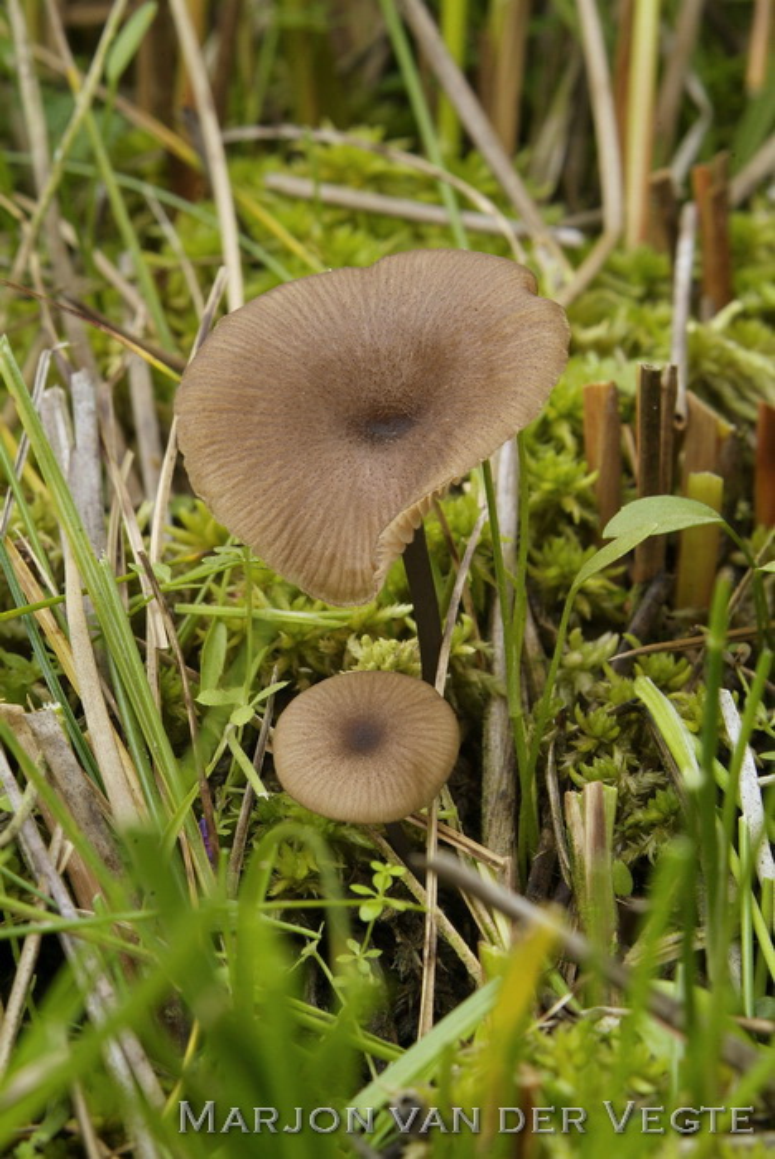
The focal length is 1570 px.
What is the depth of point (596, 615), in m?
0.187
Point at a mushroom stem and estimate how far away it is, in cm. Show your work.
Position in the image: (424, 603)
Edges: (419, 525), (434, 684)
Span in the image = √((434 - 419)² + (684 - 525)²) = 160 px
True span ≈ 1.6 cm
Distance from the camera = focal length · true span / span in the image = 1570 · 1.6 / 160 = 15.7 cm
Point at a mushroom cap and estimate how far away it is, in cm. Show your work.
Position in the image: (361, 406)
Edges: (212, 509), (534, 287)
Span in the image = √((534 - 212)² + (509 - 287)²) = 391 px
True span ≈ 3.8 cm
Distance from the camera = focal length · true span / span in the image = 1570 · 3.8 / 391 = 15.3 cm
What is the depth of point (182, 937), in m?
0.111
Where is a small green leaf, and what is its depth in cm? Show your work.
Position in the image: (661, 515)
Edges: (608, 522), (717, 512)
Span in the image = √((717 - 608)² + (522 - 512)²) = 109 px
True span ≈ 1.1 cm
Distance from the camera = focal length · true span / span in the image = 1570 · 1.1 / 109 = 15.8 cm
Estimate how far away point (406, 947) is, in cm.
15.4
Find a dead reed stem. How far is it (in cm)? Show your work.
Position in the image: (649, 464)
Edges: (646, 581), (649, 366)
Span in the image = √((649 - 646)² + (581 - 366)²) = 215 px
True span ≈ 2.4 cm
Distance from the camera = focal length · true span / span in the image = 1570 · 2.4 / 215 = 17.5 cm
